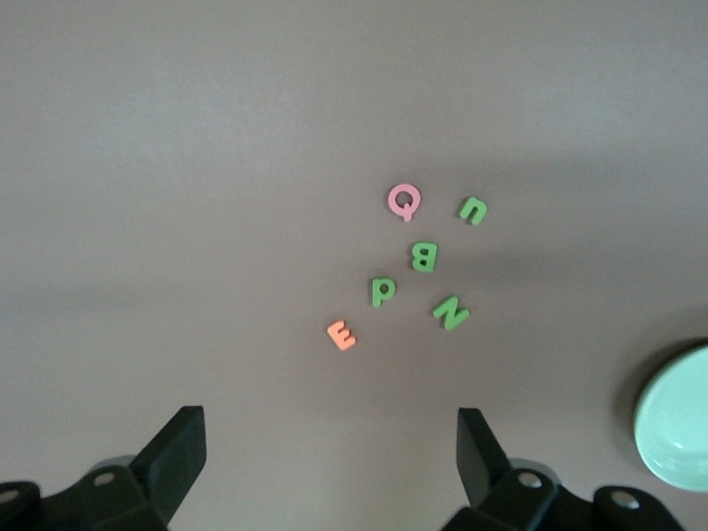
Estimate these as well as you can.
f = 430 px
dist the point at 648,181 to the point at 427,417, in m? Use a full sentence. In the real scene, the point at 648,181 and the point at 427,417 are separated by 0.359 m, point to point.
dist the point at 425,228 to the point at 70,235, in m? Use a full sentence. In the real scene, the point at 425,228 and the point at 70,235 are separated by 0.384 m, point to point.
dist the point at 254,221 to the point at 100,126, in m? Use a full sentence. In the real scene, the point at 254,221 and the point at 100,126 are separated by 0.180 m, point to point.
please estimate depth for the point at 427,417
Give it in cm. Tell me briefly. The point at 427,417 is at a depth of 52.5 cm.
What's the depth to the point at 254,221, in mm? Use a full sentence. In this image, the depth of the point at 254,221 is roughly 457 mm.
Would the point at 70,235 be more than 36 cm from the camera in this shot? yes
